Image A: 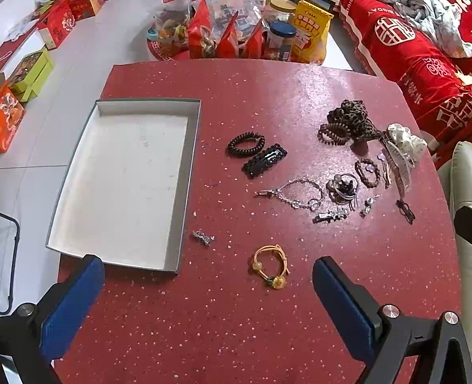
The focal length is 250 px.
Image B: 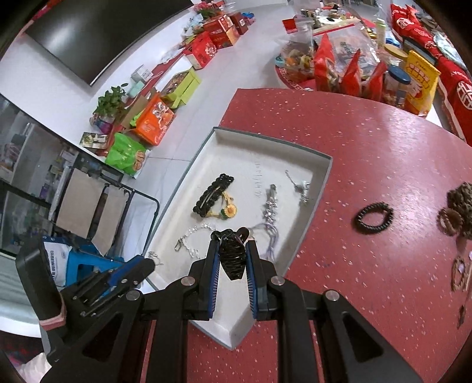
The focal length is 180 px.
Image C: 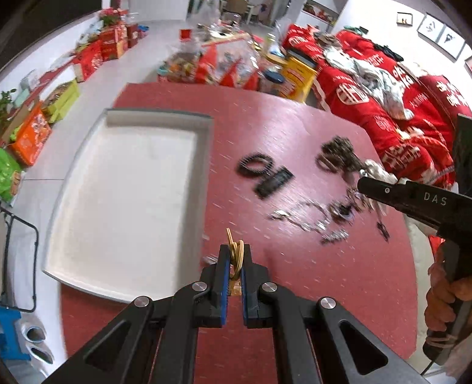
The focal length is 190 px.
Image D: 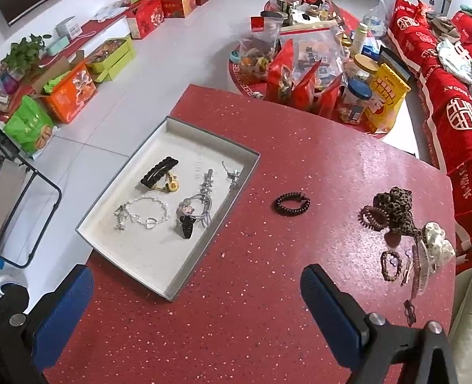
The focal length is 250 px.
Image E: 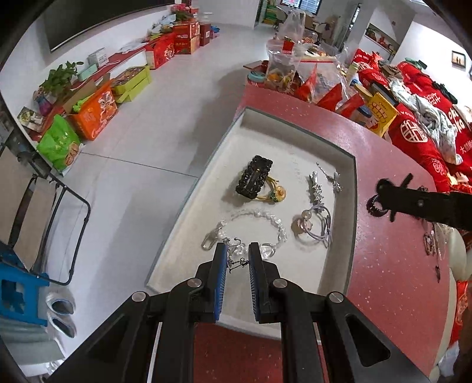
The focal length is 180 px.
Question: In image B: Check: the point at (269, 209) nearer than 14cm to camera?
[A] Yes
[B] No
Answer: [B]

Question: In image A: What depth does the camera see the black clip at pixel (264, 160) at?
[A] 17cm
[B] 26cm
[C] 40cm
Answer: [C]

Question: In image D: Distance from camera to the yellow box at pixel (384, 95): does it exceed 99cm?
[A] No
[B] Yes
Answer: [A]

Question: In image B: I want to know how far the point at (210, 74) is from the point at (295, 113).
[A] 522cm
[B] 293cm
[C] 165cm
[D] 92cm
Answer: [C]

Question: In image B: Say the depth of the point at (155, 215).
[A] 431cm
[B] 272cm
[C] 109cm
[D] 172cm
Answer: [C]

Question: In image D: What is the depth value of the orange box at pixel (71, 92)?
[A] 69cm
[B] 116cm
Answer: [B]

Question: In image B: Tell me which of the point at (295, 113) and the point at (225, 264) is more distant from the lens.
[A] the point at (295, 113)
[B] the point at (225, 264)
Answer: [A]

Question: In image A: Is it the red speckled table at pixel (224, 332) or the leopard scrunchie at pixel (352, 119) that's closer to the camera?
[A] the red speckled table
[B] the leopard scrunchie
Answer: [A]

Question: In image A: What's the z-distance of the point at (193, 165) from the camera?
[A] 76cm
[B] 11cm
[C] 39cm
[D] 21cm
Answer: [C]

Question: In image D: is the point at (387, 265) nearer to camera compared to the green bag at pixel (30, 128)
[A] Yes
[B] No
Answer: [A]

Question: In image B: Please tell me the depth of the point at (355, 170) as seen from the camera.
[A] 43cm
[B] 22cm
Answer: [B]

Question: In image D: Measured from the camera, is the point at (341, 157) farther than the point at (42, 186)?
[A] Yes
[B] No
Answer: [B]

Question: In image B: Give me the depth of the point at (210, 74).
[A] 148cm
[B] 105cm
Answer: [A]

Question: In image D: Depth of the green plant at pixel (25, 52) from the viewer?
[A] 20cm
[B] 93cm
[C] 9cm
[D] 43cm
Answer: [B]

